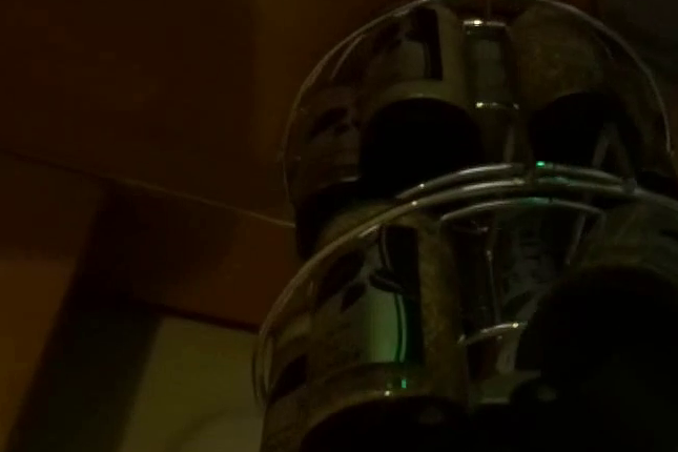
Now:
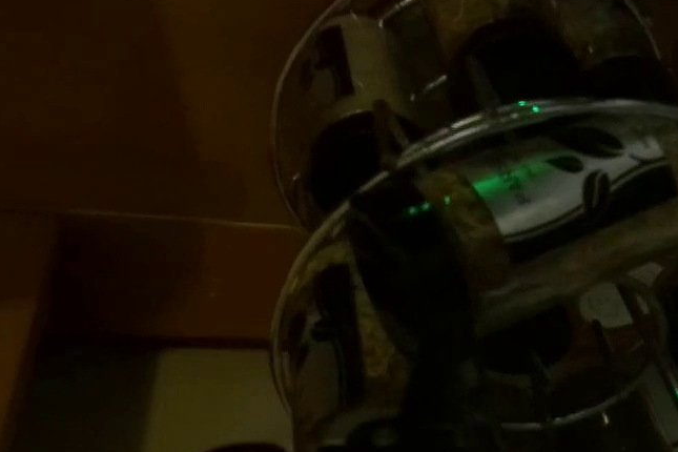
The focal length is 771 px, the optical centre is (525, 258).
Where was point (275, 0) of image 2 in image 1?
[361, 32]
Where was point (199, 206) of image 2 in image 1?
[240, 196]
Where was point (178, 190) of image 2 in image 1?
[225, 179]
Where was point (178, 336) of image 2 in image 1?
[185, 308]
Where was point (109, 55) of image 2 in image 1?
[197, 48]
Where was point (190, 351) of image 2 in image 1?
[193, 323]
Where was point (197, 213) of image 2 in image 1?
[236, 202]
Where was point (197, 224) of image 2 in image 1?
[233, 212]
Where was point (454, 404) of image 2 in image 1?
on the gripper
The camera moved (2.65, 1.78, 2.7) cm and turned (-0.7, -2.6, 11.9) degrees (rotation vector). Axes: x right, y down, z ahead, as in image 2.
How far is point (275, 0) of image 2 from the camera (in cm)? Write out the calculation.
In image 1: (361, 32)
Lens distortion: small
Without the rotation = (361, 32) rotated by (0.7, 2.6, -11.9) degrees = (353, 59)
Parallax in x = 353 − 275 = 78 px
Pixels from centre = 353 − 525 = -172 px
Depth = (focal length × move right − pixels from centre × move ahead) / parallax = (771 × 2.65 − (-172) × 2.7) / 78 = (2043.15 − (-464.4)) / 78 = 2507.55 / 78 = 32.1 cm
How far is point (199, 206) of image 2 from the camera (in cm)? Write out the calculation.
In image 1: (240, 196)
Lens distortion: small
Without the rotation = (240, 196) rotated by (0.7, 2.6, -11.9) degrees = (271, 243)
Parallax in x = 271 − 199 = 72 px
Pixels from centre = 271 − 525 = -254 px
Depth = (focal length × move right − pixels from centre × move ahead) / parallax = (771 × 2.65 − (-254) × 2.7) / 72 = (2043.15 − (-685.8)) / 72 = 2728.95 / 72 = 37.9 cm
